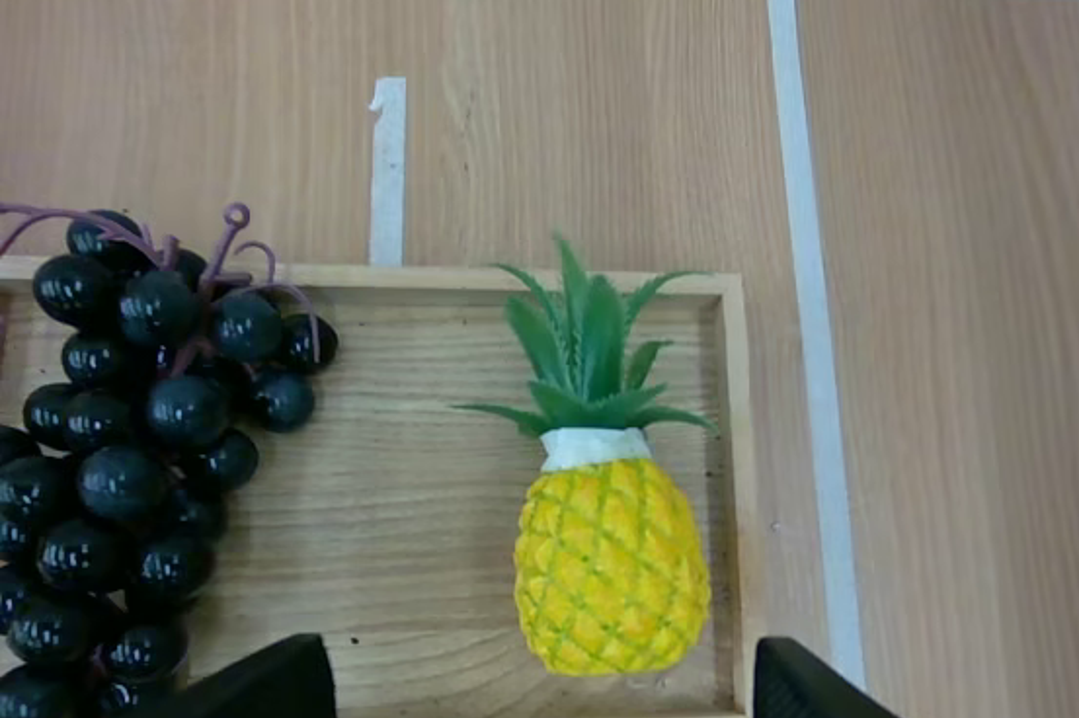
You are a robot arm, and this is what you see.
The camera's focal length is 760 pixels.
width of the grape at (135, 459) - 2.1 cm
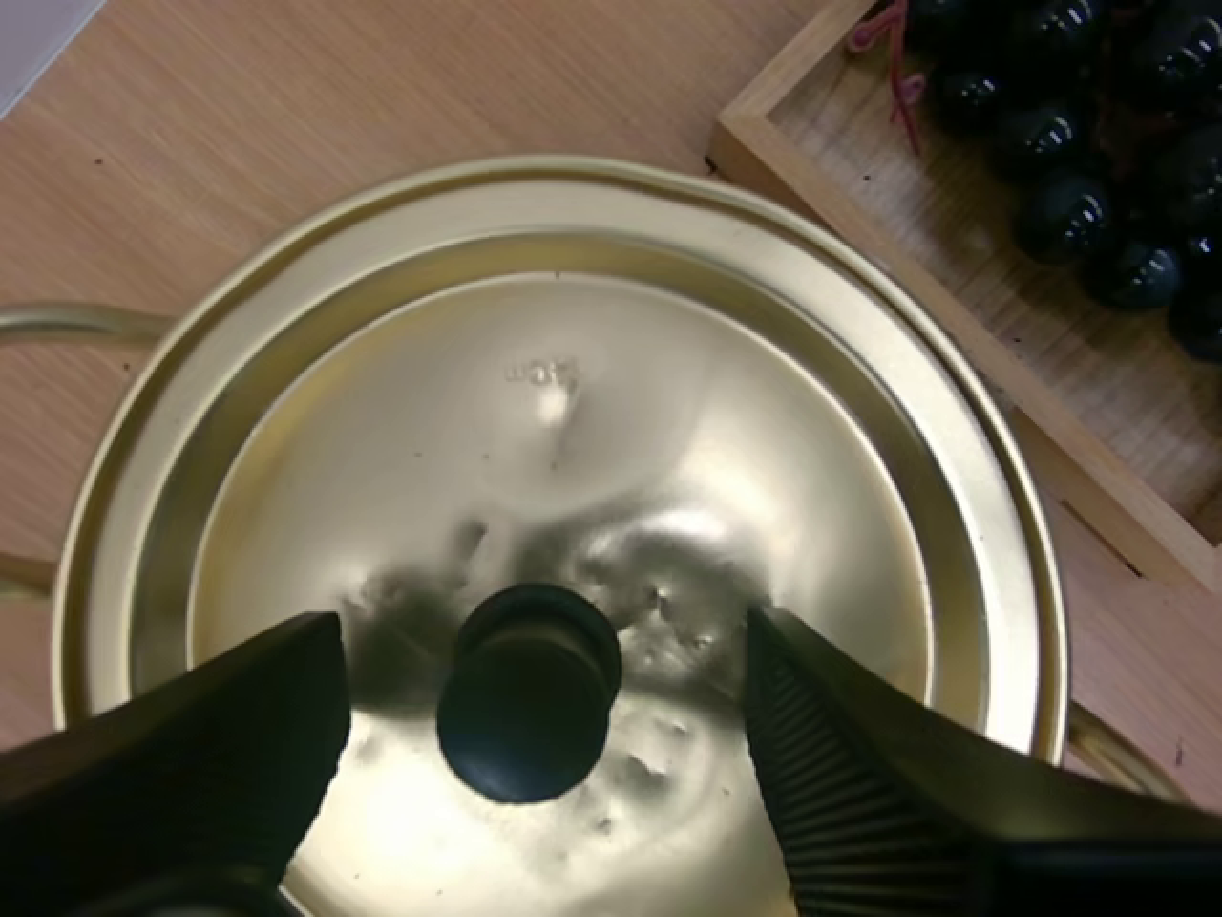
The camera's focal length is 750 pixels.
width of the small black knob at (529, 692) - 2.4 cm
